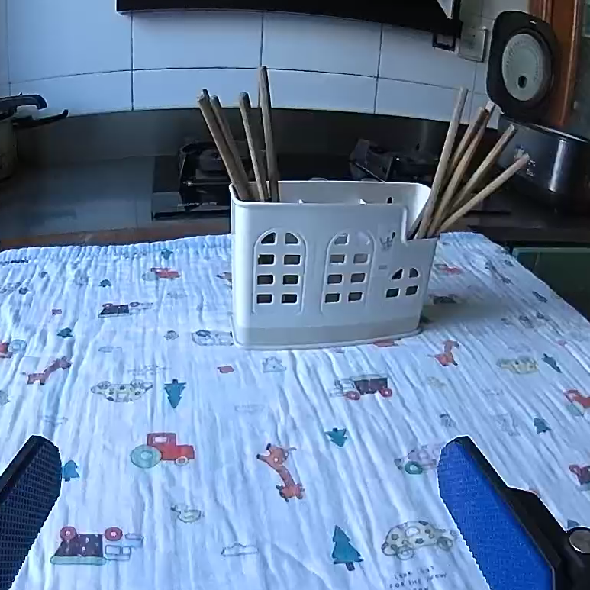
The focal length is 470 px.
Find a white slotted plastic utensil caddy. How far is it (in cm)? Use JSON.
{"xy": [327, 268], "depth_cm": 40.7}
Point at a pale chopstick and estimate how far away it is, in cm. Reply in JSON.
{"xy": [259, 168], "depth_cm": 35.1}
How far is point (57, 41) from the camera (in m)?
0.980
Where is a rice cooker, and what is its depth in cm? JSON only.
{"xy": [565, 172], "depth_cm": 90.3}
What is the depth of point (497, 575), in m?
0.074
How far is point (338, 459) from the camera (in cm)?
32.5
